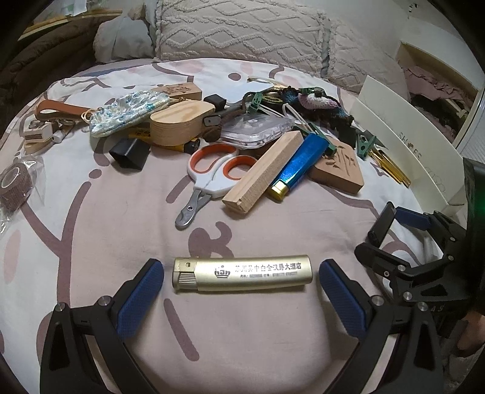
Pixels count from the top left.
Question: What would you say the width of the gold lighter is? Measure in millimetres. No need to be exact. Answer in a sentence.
Answer: I'd say 19mm.

Question: Can you tell how far the oval wooden box is from the camera? Measure in millimetres. No need to be exact. Answer in a sentence.
Answer: Its depth is about 141mm.

